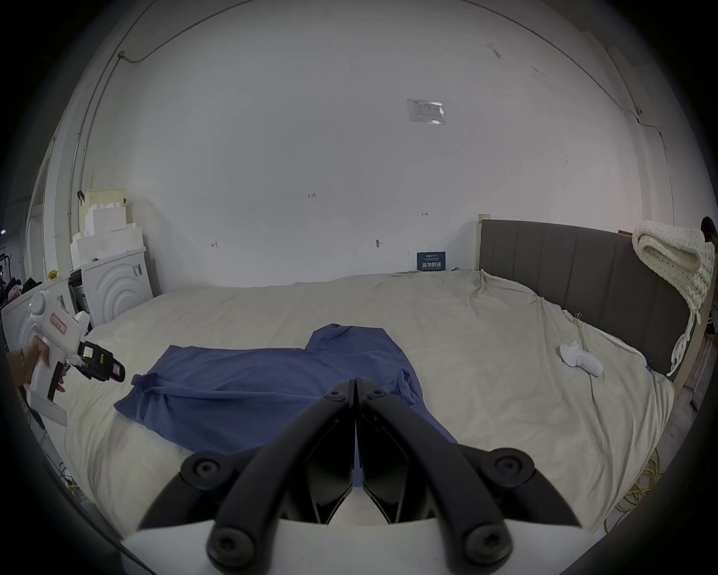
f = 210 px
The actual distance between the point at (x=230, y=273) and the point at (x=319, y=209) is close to 66.0 cm.
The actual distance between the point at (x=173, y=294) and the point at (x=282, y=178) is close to 94.6 cm.
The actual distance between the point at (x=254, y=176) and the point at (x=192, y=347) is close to 95.1 cm.
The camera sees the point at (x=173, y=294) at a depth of 96.3 cm.
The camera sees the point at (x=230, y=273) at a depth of 113.5 cm.
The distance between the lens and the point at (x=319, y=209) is 106.5 cm.
